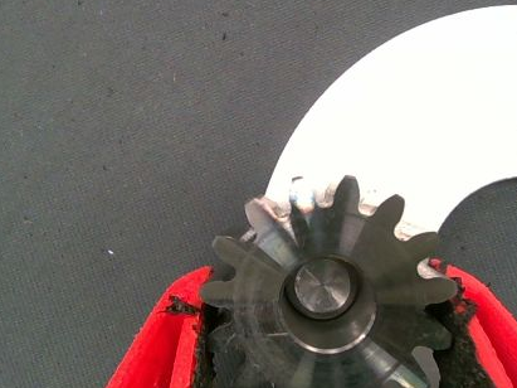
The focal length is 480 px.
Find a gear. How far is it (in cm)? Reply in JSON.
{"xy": [326, 294], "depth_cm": 8.1}
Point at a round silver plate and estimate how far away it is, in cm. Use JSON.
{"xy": [457, 107], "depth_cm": 11.9}
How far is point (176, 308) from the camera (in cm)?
8.1
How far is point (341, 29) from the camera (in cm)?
12.7
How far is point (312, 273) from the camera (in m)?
0.081
